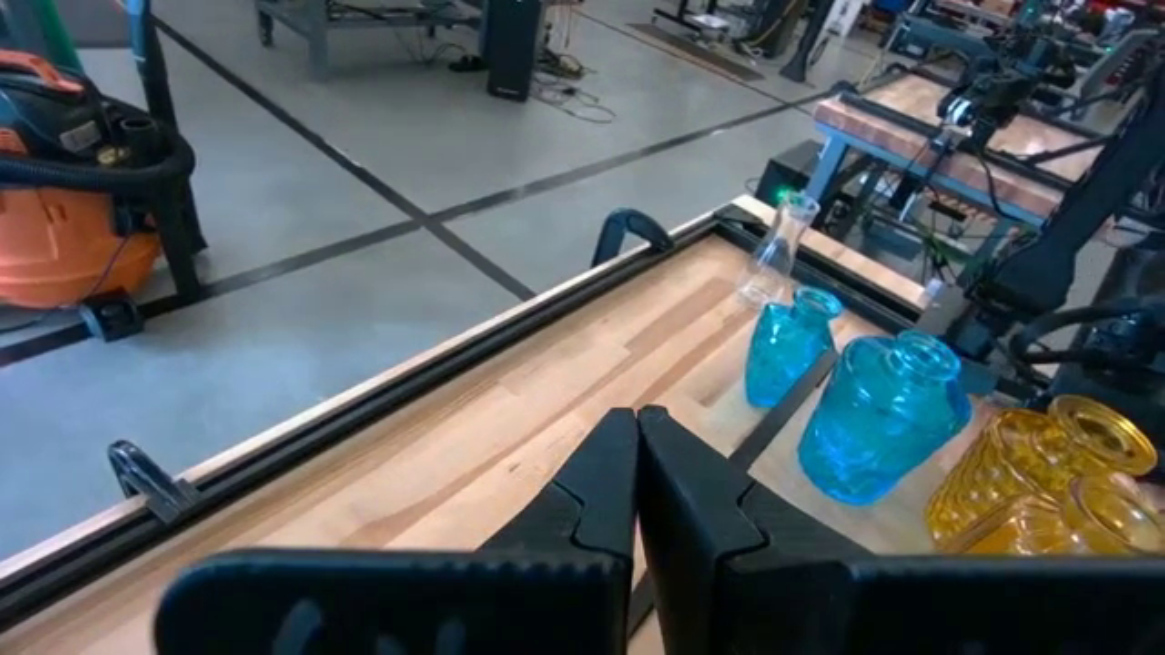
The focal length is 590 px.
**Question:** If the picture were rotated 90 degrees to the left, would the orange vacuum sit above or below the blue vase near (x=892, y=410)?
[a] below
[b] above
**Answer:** a

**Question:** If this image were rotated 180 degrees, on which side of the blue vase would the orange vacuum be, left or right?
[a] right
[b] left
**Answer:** a

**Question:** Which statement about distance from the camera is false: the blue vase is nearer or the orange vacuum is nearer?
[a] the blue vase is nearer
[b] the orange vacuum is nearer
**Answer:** b

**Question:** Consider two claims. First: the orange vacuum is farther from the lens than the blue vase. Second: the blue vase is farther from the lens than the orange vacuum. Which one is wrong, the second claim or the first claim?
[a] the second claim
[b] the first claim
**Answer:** a

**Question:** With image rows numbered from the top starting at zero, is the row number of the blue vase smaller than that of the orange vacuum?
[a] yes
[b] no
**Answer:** b

